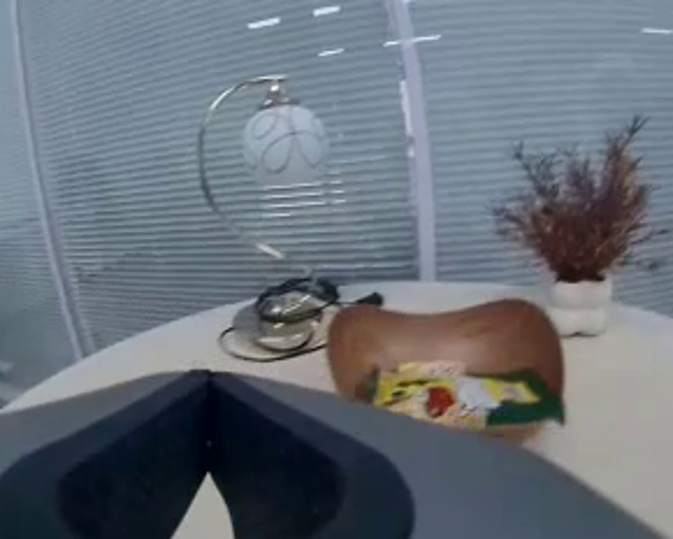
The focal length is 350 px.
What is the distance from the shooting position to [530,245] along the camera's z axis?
0.518m

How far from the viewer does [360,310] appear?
0.440 m

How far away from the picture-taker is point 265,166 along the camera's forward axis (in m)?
0.455

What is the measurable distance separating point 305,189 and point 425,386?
1.837 feet

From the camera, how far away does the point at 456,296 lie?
0.663 metres

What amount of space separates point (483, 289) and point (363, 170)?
0.343 meters

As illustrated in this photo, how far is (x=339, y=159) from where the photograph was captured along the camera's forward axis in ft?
2.524

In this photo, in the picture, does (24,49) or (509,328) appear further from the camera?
(24,49)

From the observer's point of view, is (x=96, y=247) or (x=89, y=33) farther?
(x=96, y=247)

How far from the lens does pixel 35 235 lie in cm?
84.6

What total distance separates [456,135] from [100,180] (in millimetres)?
902

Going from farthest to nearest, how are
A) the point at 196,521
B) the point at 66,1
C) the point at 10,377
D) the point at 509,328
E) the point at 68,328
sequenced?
the point at 10,377
the point at 68,328
the point at 66,1
the point at 509,328
the point at 196,521

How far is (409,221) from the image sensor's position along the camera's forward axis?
2.671 ft

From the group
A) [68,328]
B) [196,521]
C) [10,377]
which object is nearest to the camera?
[196,521]

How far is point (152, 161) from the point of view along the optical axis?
2.533 ft

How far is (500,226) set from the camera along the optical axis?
0.534 metres

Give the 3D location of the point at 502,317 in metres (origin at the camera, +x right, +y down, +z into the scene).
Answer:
(0.197, 0.058, 0.432)

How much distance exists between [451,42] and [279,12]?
37.9 centimetres

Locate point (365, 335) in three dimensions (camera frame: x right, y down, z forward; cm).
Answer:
(3.5, 7.8, 43.3)

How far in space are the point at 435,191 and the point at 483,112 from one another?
0.641 ft

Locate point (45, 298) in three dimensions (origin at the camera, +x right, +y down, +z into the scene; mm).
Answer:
(-963, 141, 926)

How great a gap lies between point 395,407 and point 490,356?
0.550ft

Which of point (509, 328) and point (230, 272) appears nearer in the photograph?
point (509, 328)
